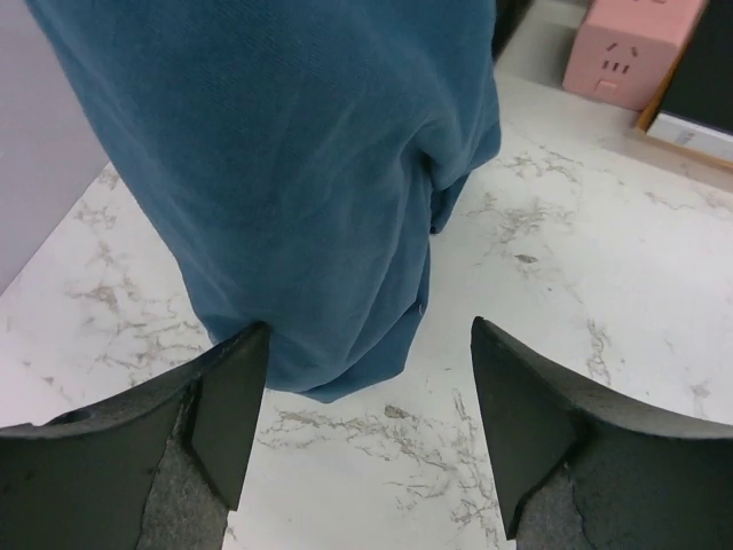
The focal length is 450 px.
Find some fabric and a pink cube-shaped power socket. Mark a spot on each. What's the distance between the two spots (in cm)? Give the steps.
Fabric: at (293, 142), depth: about 9.7 cm
Pink cube-shaped power socket: at (630, 40), depth: about 26.9 cm
Difference in the image plane: about 20.7 cm
Depth difference = 26.9 - 9.7 = 17.2 cm
Straight-line distance = sqrt(difference in the image plane^2 + depth difference^2) = sqrt(20.7^2 + 17.2^2) = 26.9 cm
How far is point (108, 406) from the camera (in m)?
0.082
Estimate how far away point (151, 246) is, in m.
0.346
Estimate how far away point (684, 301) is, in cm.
26.5
